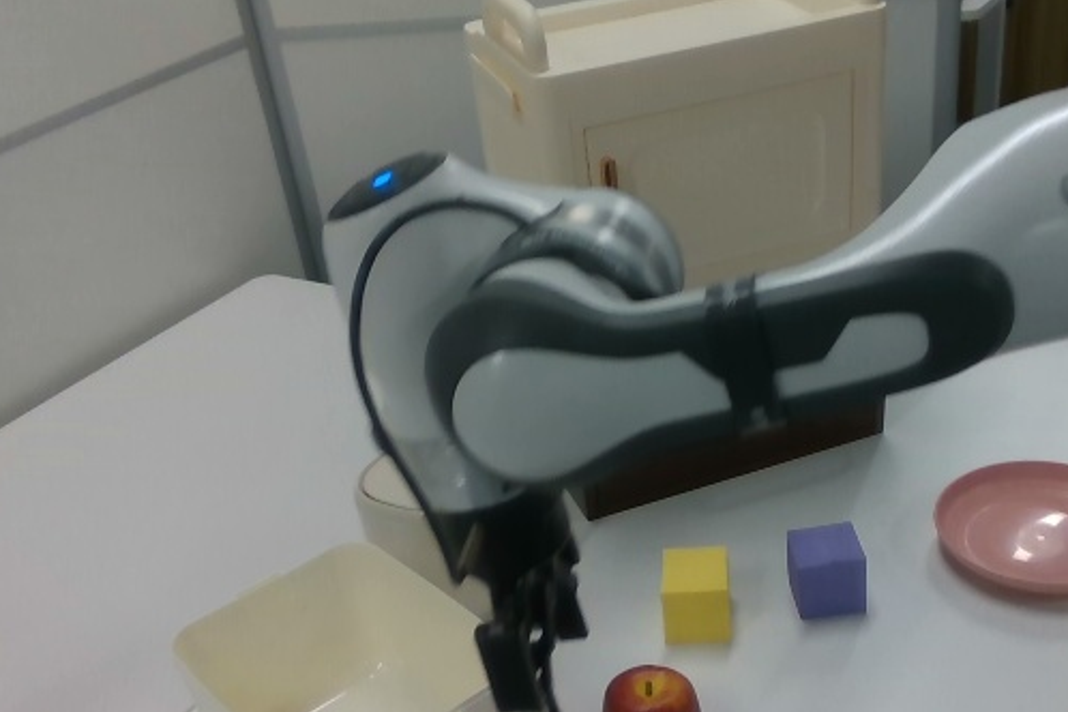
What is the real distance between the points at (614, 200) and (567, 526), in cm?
20.4
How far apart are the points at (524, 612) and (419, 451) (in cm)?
12.1
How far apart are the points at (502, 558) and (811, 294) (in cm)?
27.9
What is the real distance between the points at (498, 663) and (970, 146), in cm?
38.0
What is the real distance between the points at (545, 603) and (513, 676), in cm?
5.1
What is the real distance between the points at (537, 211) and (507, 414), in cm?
12.9
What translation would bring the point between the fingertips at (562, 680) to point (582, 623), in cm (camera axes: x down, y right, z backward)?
-3.3, 1.1, -2.8
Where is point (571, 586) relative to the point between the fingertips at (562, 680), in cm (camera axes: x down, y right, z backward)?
-5.9, 0.5, -1.3
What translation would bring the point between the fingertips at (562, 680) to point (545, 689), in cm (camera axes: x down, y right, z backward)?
-0.8, -0.6, 7.2
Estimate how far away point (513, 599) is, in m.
0.76
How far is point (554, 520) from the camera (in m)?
0.75
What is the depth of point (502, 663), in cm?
74.3
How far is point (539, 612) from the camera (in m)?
0.77
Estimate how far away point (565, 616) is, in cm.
86.7
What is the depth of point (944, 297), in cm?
54.0
